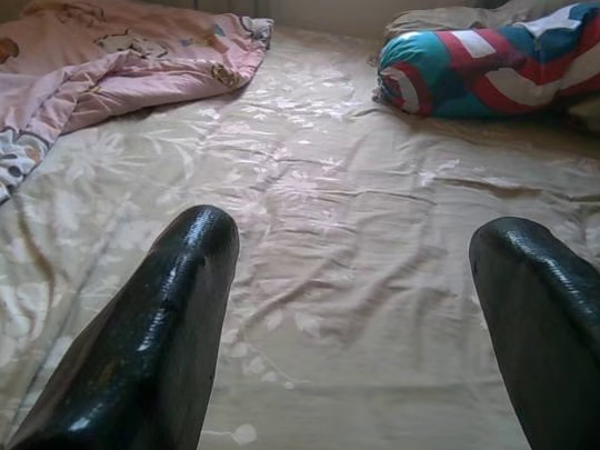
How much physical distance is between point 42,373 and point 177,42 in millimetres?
986

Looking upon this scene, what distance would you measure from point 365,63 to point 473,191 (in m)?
0.651

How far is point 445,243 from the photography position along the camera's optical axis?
705 millimetres

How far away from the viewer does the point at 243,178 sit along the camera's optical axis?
30.89 inches

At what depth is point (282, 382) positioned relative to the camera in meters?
0.486

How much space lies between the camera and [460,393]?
0.496 m

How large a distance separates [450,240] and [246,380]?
40.3 cm

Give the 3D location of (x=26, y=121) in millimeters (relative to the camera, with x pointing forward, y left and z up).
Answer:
(759, 456, 173)

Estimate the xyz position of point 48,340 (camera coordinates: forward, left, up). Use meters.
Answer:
(0.491, 0.268, -0.123)

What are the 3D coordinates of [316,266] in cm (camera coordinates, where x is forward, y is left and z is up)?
(63.1, -2.3, -5.8)

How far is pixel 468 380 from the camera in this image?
50.9 cm

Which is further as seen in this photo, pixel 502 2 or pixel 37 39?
pixel 502 2

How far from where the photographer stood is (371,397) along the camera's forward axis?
484 mm

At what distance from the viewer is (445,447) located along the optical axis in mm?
448

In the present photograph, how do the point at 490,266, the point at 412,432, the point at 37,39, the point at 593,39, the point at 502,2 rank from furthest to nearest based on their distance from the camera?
the point at 502,2, the point at 37,39, the point at 593,39, the point at 412,432, the point at 490,266

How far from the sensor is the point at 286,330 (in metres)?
0.540

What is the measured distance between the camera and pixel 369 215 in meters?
0.742

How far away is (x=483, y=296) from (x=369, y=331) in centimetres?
46.7

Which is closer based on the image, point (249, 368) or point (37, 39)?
point (249, 368)

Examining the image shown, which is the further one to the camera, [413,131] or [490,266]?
[413,131]

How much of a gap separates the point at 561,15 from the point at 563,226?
1.776ft

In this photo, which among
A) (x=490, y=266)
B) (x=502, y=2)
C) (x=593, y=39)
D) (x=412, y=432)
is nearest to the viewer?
(x=490, y=266)

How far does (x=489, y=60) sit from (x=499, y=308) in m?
1.044
